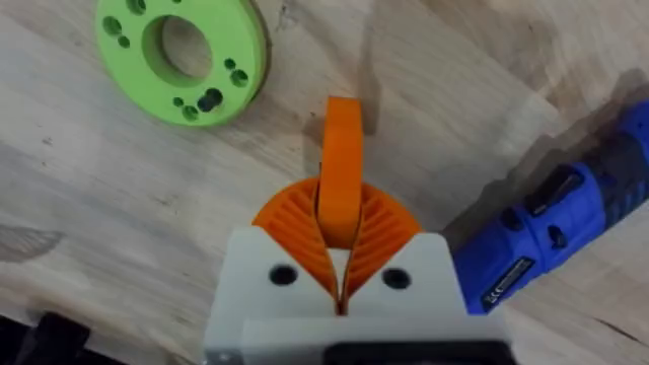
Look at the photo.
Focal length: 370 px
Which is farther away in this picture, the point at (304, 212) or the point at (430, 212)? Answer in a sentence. The point at (430, 212) is further.
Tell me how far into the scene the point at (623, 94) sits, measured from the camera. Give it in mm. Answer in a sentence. That's 212 mm.
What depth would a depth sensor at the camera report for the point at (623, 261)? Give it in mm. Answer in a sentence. I'd say 274 mm.
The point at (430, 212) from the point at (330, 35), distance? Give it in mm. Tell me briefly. Roughly 139 mm.
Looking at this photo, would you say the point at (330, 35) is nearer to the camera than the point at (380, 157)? yes
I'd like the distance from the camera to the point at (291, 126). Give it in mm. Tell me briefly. Estimated at 238 mm.
